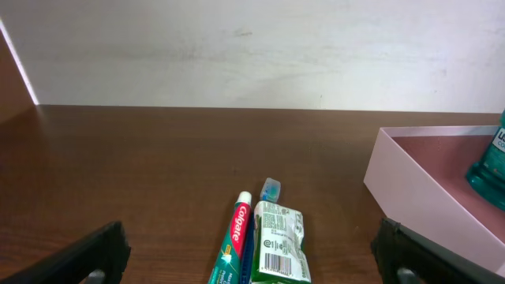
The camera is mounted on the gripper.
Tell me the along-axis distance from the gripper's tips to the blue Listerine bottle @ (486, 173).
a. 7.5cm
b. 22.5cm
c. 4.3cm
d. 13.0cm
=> b
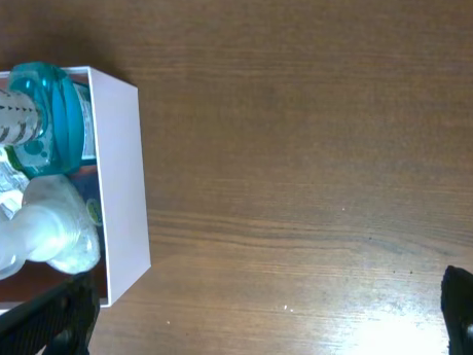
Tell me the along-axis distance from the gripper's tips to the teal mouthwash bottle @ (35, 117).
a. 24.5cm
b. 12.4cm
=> b
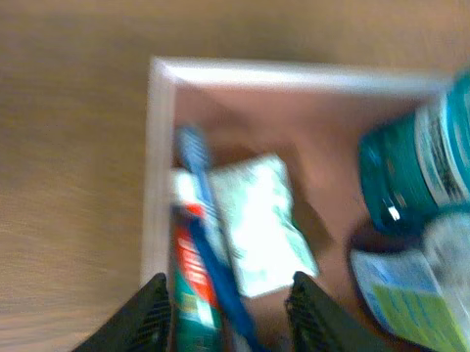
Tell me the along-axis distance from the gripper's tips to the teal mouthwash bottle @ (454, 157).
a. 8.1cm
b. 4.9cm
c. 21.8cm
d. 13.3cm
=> a
